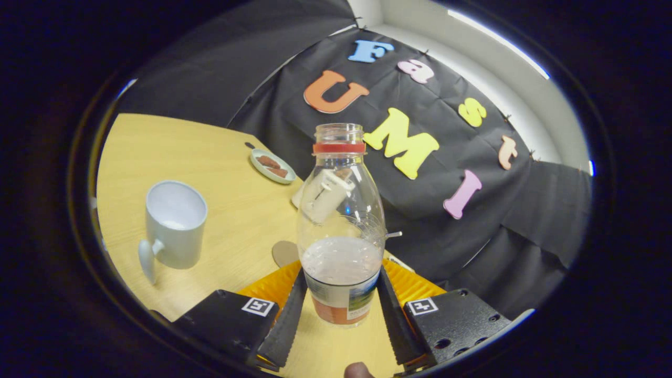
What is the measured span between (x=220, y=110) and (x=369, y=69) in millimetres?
956

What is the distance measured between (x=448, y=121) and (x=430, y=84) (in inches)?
12.24

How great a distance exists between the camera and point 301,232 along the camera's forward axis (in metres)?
0.105

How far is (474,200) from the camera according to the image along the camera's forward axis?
29.20 inches

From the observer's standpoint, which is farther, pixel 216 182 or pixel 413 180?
pixel 413 180

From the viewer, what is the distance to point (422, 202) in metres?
0.770

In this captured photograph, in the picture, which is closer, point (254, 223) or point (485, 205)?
point (254, 223)

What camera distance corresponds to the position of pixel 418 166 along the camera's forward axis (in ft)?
2.535

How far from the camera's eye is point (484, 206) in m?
0.735

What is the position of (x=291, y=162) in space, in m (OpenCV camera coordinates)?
(-0.249, -0.193, 0.832)

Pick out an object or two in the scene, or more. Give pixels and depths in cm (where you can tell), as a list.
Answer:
- round brownish coaster (285, 253)
- small dish (272, 166): 60.9 cm
- wooden table (220, 173): 39.0 cm
- light grey mug (174, 226)
- clear plastic bottle (339, 226)
- red ring (339, 148)

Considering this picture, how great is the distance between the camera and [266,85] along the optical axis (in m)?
0.813

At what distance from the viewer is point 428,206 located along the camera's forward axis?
0.769 meters

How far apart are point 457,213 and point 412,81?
913 millimetres

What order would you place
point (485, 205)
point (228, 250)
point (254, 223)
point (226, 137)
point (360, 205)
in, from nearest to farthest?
point (360, 205) → point (228, 250) → point (254, 223) → point (226, 137) → point (485, 205)

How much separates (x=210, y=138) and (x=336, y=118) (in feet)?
1.994

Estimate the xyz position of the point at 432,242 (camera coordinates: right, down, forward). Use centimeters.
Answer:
(48.7, 28.3, 79.0)

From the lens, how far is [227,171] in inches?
16.46
